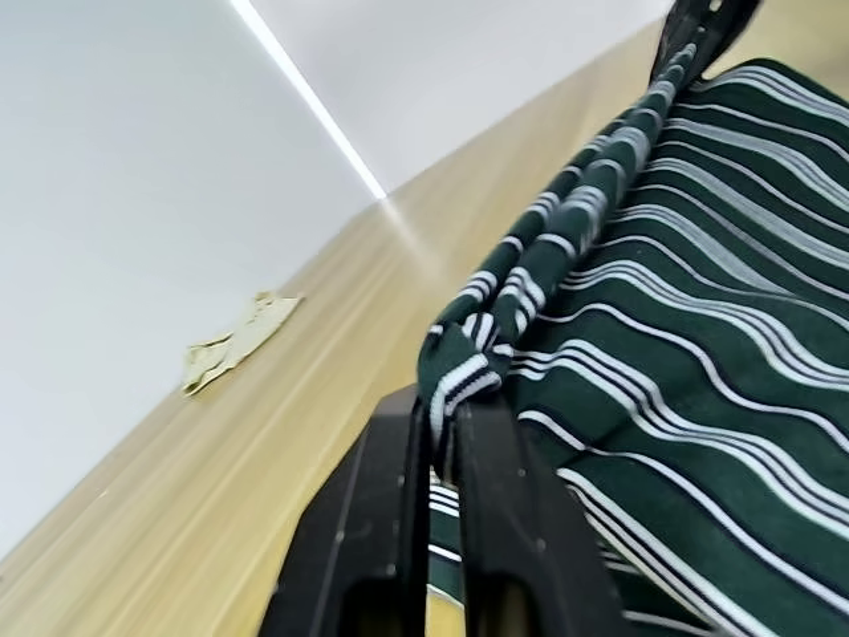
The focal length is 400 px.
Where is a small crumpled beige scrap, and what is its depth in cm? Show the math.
Location: (240, 343)
Opposite edges: (182, 381), (288, 297)
Size in the image = sqrt((288 - 182)^2 + (381 - 297)^2) = 135 px
Real size ≈ 21.9 cm
Distance = focal length * real size / size in the image = 400 * 21.9 / 135 = 64.9 cm
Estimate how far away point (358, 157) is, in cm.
96.6
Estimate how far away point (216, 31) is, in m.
0.773
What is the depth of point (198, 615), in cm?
21.8
